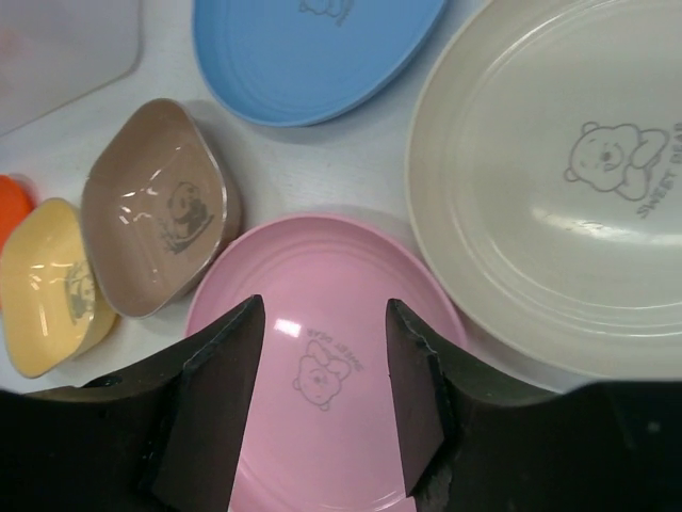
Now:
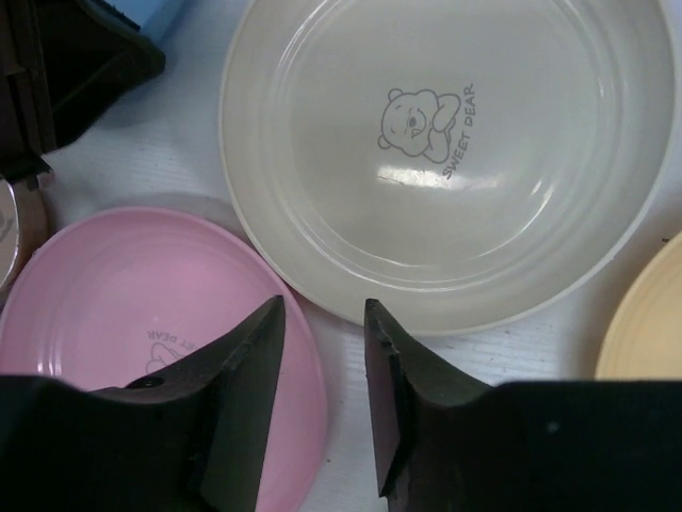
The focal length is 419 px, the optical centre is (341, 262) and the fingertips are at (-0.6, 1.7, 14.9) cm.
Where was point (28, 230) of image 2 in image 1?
[229, 225]
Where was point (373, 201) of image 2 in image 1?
[550, 235]
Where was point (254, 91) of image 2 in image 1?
[444, 120]
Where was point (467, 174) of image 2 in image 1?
[667, 215]
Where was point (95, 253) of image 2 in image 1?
[274, 252]
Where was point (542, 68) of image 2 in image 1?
out of view
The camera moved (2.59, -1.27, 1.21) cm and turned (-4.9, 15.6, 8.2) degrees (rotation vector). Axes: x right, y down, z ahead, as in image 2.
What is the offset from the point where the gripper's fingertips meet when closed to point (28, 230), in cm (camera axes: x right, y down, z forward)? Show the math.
Same point in image 1: (229, 225)
Lens distortion: too large to triangulate
Depth by eye: about 22.9 cm
Right of the camera: about -17.4 cm
Down from the camera: about -1.7 cm
From the fingertips = (right, down, depth) - fingertips = (-17.4, -1.7, 22.9) - (-0.6, 1.7, 14.9) = (-16.8, -3.4, 8.0) cm
Would closing now pinch that exact spot? no
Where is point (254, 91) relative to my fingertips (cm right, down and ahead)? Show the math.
Same point in image 1: (444, 120)
Lens distortion: small
Corrected for the turn = (444, 120) rotated by (4.9, -15.6, -8.2) degrees = (306, 77)
Shift in x = 306 - 254 = 52 px
Pixels from centre = 306 - 341 = -35 px
Depth = (focal length * move right - pixels from centre * move ahead) / shift = (419 * 2.59 - (-35) * 1.21) / 52 = (1085.21 - (-42.35)) / 52 = 1127.56 / 52 = 21.7 cm
Right of the camera = (x - centre x) * depth / focal length = (254 - 341) * 21.7 / 419 = -4.5 cm
Down from the camera = (y - centre y) * depth / focal length = (91 - 262) * 21.7 / 419 = -8.9 cm
From the fingertips = (right, down, depth) - fingertips = (-4.5, -8.9, 21.7) - (-0.6, 1.7, 14.9) = (-3.9, -10.6, 6.8) cm
Would closing now pinch that exact spot? no
